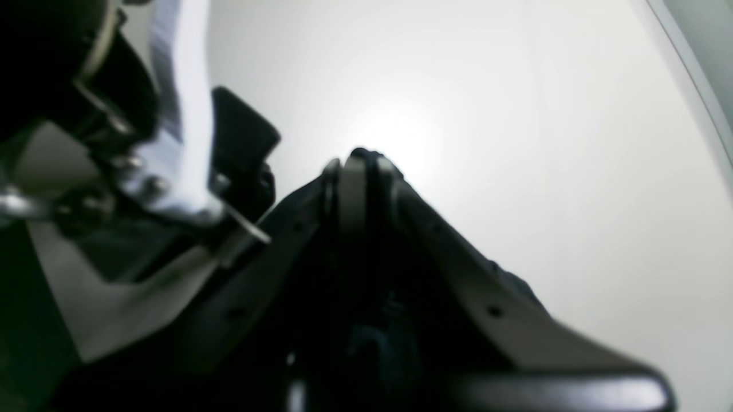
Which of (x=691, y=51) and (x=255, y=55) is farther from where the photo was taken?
(x=691, y=51)

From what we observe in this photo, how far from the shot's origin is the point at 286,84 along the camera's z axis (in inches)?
8.75

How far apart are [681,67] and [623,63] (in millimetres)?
114

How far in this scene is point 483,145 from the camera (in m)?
0.27

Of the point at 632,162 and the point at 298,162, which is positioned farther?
the point at 632,162

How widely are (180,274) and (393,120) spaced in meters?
0.18

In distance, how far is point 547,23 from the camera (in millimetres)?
323

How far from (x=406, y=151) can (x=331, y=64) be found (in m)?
0.09

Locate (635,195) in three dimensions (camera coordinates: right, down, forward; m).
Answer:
(0.276, -0.011, 0.320)

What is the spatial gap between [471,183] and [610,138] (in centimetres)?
18.7

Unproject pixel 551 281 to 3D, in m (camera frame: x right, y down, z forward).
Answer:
(0.156, 0.064, 0.266)

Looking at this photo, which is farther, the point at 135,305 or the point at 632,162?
the point at 632,162

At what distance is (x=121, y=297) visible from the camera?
171 millimetres

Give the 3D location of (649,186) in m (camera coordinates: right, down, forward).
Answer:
(0.299, -0.022, 0.330)

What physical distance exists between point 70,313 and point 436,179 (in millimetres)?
240

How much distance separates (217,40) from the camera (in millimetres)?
212

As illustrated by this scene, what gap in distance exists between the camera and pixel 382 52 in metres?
0.25

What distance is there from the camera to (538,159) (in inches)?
11.23

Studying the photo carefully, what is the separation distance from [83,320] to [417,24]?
1.014 feet

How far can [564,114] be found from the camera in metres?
0.31

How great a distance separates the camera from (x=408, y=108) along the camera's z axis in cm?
25.1

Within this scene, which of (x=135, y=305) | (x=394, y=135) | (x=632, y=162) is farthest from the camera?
(x=632, y=162)

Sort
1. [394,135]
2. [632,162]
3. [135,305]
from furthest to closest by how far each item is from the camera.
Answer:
[632,162] → [394,135] → [135,305]
